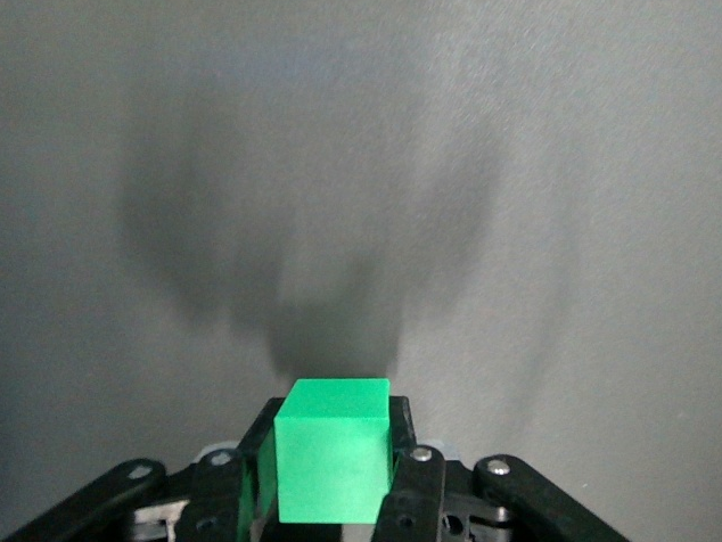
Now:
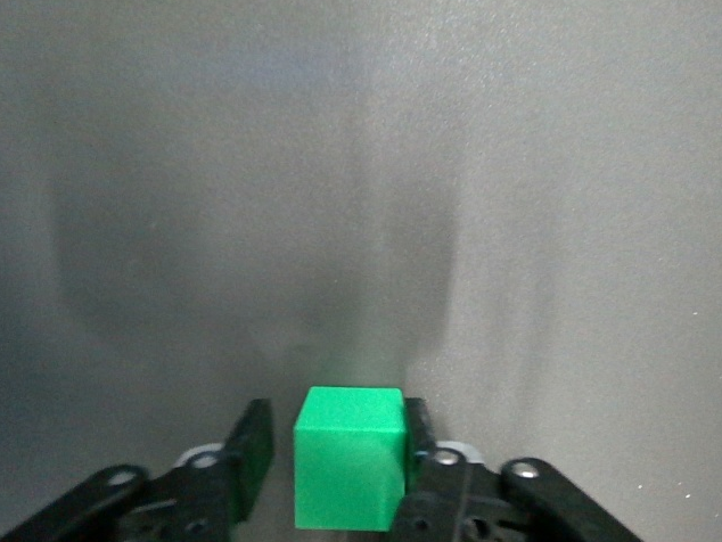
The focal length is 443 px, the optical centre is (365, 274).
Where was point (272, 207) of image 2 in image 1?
[213, 349]
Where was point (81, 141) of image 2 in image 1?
[55, 274]
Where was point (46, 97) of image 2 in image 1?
[29, 235]
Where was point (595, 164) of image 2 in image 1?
[505, 350]
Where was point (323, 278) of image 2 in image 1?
[252, 413]
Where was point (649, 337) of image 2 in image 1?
hidden
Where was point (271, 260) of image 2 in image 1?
[208, 392]
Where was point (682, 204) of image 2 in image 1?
[582, 394]
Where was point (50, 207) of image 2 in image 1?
[22, 324]
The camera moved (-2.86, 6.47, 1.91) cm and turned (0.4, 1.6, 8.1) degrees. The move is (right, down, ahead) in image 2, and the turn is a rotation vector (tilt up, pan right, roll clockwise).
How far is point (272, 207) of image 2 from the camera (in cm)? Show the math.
Match in image 1: (213, 349)
Lens distortion: small
Corrected for the turn = (213, 349) rotated by (-0.4, -1.6, -8.1) degrees = (211, 375)
Shift in y = 375 - 207 = 168 px
Pixels from centre = 375 - 274 = 101 px
Depth = (focal length × move down - pixels from centre × move ahead) / shift = (443 × 6.47 - 101 × 1.91) / 168 = (2866.21 - 192.91) / 168 = 2673.3 / 168 = 15.9 cm
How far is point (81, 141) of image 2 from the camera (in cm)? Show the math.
Match in image 1: (55, 274)
Lens distortion: small
Corrected for the turn = (55, 274) rotated by (-0.4, -1.6, -8.1) degrees = (40, 323)
Shift in y = 323 - 141 = 182 px
Pixels from centre = 323 - 274 = 49 px
Depth = (focal length × move down - pixels from centre × move ahead) / shift = (443 × 6.47 - 49 × 1.91) / 182 = (2866.21 - 93.59) / 182 = 2772.62 / 182 = 15.2 cm
